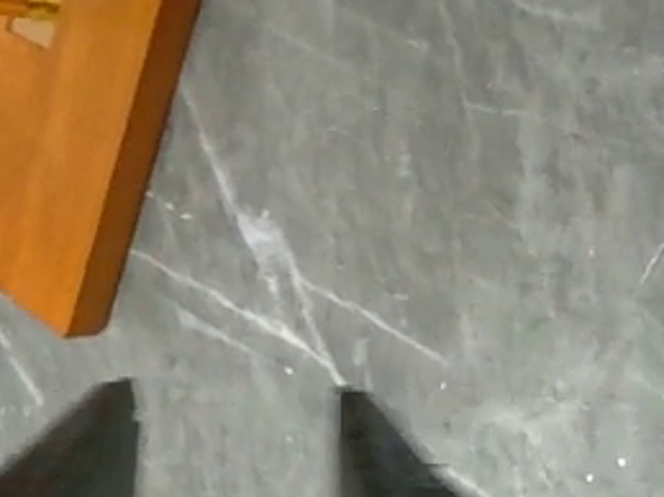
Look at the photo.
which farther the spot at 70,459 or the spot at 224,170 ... spot at 224,170
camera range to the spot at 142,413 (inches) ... 15.9
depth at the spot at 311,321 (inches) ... 14.1
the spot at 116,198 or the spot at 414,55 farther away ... spot at 116,198
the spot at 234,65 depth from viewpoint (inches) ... 14.7
